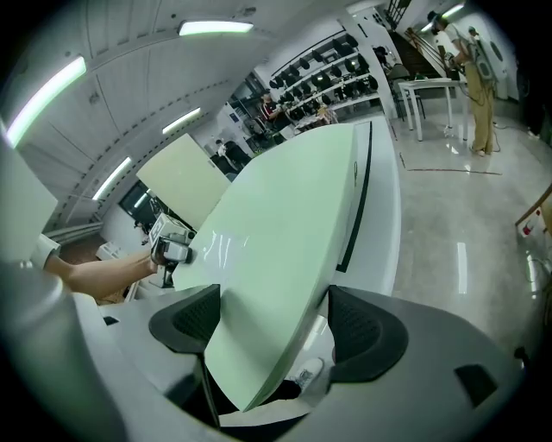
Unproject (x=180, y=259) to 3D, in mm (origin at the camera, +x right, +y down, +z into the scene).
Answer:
(-151, 63, 184)

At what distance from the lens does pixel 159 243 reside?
196 mm

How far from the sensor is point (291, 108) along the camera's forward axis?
2.437m

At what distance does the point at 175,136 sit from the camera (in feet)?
11.525

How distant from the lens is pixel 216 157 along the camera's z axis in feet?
7.910

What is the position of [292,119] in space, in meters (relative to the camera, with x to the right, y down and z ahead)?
(0.490, -2.469, 2.687)

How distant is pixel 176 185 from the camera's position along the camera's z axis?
412mm

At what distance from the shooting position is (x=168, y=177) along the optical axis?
1.277 ft

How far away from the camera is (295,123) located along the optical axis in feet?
8.958

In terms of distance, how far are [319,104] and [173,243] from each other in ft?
11.000

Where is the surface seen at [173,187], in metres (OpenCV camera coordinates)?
(-0.366, -0.123, 0.408)

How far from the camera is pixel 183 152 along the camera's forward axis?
1.338 feet

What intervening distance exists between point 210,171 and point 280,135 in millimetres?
2693

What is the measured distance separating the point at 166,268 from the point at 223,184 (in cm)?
40.0

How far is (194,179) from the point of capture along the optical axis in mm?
450

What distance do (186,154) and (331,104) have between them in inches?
121.38
